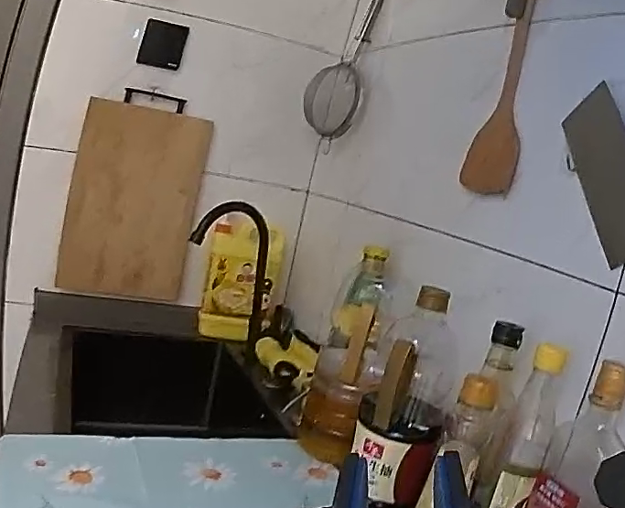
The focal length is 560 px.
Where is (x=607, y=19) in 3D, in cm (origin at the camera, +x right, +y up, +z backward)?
(31.0, 27.2, -52.7)

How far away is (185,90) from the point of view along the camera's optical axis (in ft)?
3.463

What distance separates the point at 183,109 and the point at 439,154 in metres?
0.535

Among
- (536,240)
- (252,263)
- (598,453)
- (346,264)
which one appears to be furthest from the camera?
(252,263)

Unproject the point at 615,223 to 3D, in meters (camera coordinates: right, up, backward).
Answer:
(0.283, 0.035, -0.481)

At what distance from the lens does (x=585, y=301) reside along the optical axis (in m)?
0.508

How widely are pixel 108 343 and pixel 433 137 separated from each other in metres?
0.678

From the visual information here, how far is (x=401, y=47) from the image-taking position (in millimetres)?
934

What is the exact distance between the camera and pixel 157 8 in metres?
0.997

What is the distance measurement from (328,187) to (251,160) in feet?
0.554

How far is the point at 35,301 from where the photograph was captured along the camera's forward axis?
101.7cm

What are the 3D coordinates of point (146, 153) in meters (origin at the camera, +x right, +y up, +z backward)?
(-0.318, 0.195, -1.039)

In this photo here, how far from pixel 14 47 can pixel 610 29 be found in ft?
3.220

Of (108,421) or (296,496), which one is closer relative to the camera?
(296,496)

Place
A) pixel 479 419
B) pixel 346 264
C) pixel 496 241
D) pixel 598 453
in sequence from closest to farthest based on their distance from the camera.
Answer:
pixel 598 453, pixel 479 419, pixel 496 241, pixel 346 264

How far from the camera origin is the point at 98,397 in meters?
1.001

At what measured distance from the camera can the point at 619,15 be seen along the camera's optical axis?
0.511 metres

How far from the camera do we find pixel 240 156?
112.7 centimetres

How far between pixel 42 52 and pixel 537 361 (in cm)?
98.6

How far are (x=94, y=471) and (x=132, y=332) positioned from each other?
488 millimetres

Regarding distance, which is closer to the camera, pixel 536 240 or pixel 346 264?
pixel 536 240

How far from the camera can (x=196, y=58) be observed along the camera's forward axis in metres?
1.047

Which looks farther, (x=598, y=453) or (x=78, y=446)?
(x=78, y=446)
